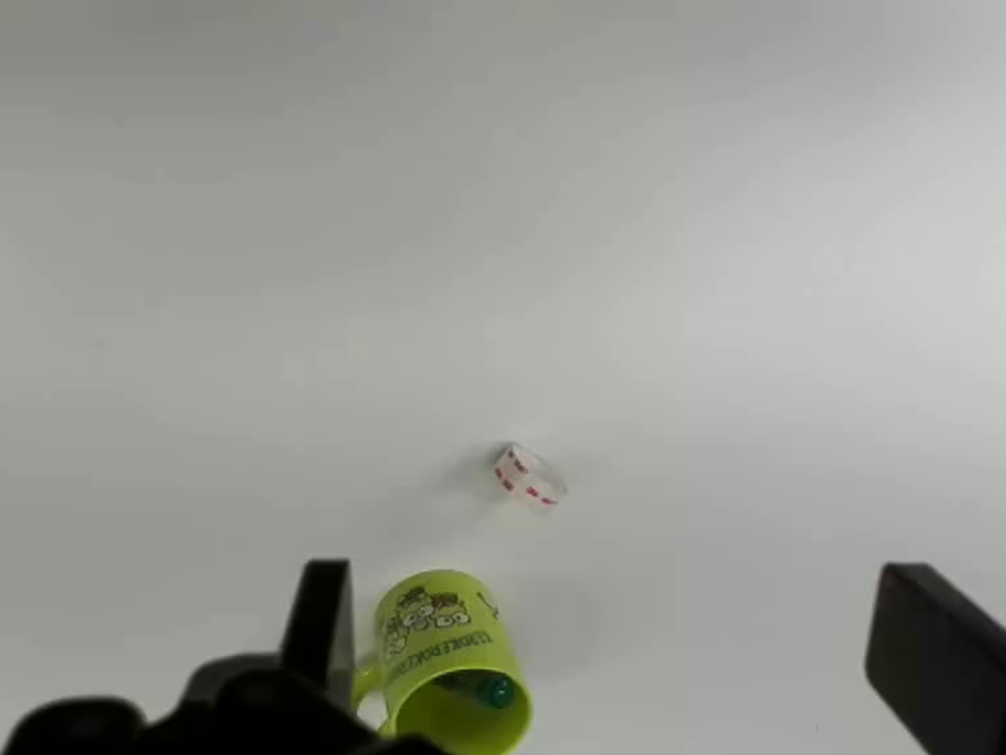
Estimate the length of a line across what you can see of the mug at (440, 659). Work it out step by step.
Physical span ≈ 9.9 cm
Edge pixels: (376, 636), (525, 690)
Apparent span = √((525 − 376)² + (690 − 636)²) = 158 px
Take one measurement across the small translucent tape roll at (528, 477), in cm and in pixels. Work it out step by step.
Physical span ≈ 4.3 cm
Edge pixels: (500, 457), (559, 502)
Apparent span = √((559 − 500)² + (502 − 457)²) = 74 px
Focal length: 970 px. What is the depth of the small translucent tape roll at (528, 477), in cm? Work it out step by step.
Distance from the camera = focal length × physical span ÷ apparent span = 970 × 4.3 ÷ 74 = 56.4 cm
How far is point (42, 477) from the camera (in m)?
0.545
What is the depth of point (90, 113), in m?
0.454
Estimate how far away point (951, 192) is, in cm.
55.3
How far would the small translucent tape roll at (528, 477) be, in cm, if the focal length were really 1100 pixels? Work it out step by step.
Distance from the camera = focal length × physical span ÷ apparent span = 1100 × 4.3 ÷ 74 = 63.9 cm
